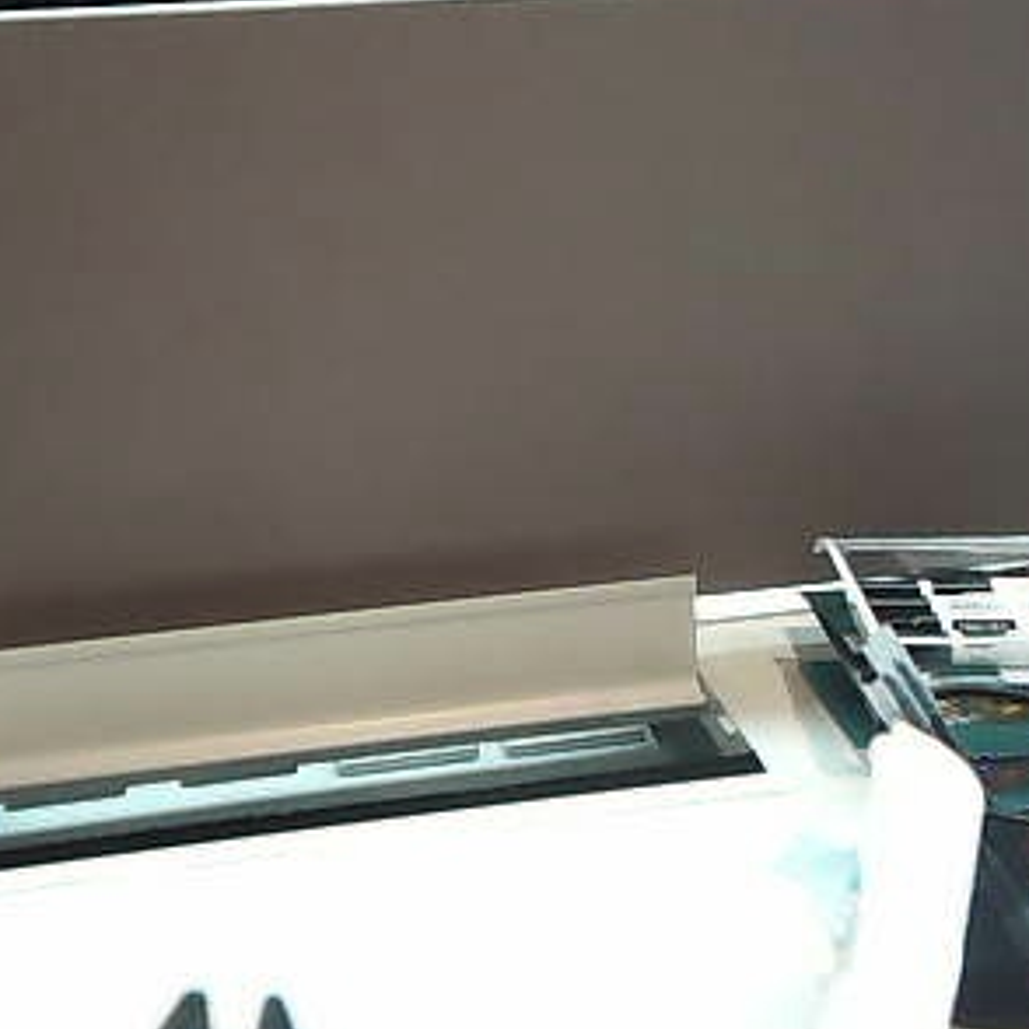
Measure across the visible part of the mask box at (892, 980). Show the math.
Actual size ≈ 2.0 cm
Endpoints: (842, 968), (958, 996)
Apparent size = √((958 - 842)² + (996 - 968)²) = 119 px
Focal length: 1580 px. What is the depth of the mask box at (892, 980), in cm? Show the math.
Distance = focal length · actual size / apparent size = 1580 · 2.0 / 119 = 26.6 cm
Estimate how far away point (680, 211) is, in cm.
75.7
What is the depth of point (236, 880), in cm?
67.9
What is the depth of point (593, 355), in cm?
77.8
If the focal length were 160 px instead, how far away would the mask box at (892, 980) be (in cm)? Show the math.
Distance = focal length · actual size / apparent size = 160 · 2.0 / 119 = 2.7 cm
